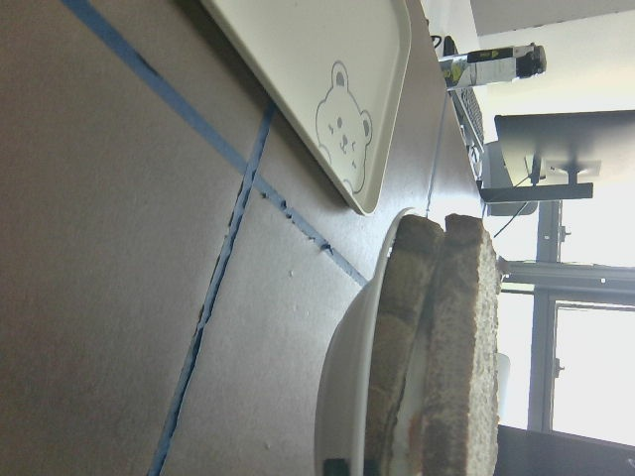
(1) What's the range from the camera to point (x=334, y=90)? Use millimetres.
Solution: 427
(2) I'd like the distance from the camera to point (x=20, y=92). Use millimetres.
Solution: 190
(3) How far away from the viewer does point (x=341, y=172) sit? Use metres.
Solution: 0.445
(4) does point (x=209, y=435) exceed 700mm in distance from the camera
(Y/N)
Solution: N
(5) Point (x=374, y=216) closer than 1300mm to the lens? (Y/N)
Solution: Y
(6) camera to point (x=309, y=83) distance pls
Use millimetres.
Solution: 387
